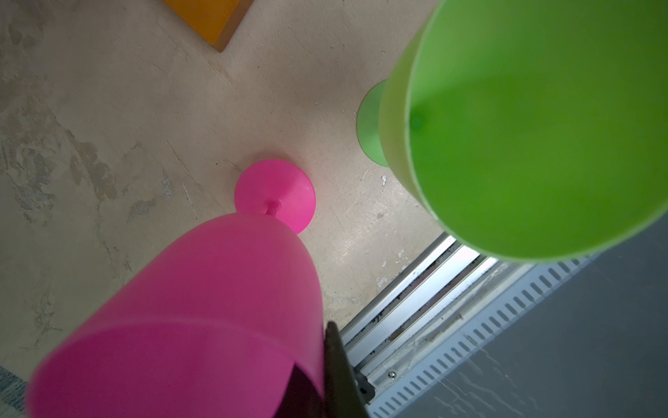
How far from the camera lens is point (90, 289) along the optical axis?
27.7 cm

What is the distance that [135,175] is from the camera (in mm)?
238

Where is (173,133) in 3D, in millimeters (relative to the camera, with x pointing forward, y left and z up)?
(226, 145, 62)

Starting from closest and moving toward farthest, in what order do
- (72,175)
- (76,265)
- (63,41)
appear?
(63,41)
(72,175)
(76,265)

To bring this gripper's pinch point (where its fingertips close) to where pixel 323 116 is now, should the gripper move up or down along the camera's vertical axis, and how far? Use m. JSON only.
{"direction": "up", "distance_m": 0.125}

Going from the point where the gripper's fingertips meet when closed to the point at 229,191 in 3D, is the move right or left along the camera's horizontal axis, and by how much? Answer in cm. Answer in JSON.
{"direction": "left", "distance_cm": 9.6}

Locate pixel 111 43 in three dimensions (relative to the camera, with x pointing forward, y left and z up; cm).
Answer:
(20.7, 18.8, 13.3)

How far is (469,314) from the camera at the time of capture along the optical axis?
0.871 ft

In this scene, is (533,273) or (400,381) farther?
(400,381)

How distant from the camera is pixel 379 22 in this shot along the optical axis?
7.73 inches

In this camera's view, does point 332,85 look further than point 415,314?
No

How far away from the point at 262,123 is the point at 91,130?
16.8 centimetres

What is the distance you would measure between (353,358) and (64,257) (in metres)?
0.357

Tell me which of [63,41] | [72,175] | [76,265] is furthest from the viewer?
[76,265]

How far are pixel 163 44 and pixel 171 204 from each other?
0.455 ft

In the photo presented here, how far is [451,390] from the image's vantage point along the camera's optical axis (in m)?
0.294

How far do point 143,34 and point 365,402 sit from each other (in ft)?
0.948

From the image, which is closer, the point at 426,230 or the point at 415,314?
the point at 426,230

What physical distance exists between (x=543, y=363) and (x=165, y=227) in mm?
458

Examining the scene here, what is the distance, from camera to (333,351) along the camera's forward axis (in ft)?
0.249

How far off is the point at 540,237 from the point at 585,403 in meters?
0.393

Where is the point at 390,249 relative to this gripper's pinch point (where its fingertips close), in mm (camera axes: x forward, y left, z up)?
(154, -71, 4)

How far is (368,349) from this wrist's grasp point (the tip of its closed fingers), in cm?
23.2

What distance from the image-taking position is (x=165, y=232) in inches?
10.00

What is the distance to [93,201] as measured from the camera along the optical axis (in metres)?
0.247

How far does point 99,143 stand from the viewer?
231 mm

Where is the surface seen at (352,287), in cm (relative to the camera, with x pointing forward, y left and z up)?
(26.3, -3.3, -8.9)
